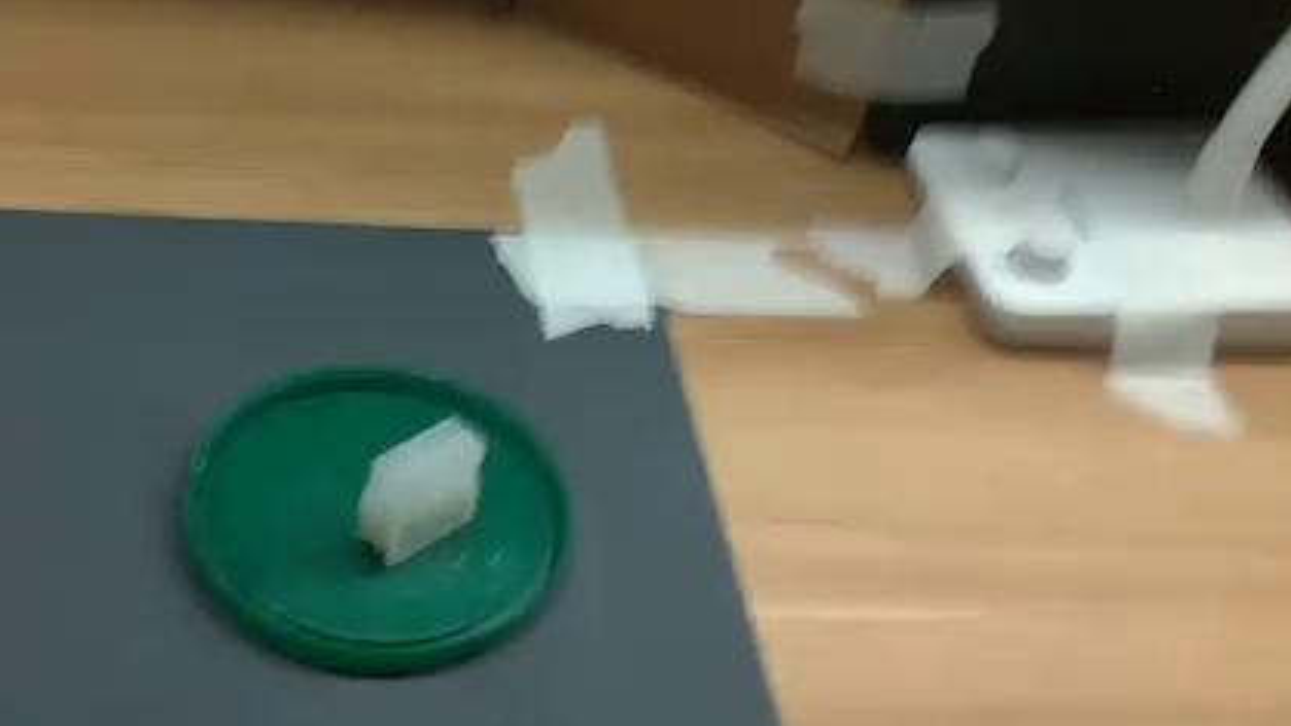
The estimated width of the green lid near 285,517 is 8.6 cm.
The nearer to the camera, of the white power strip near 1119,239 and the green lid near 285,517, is the green lid.
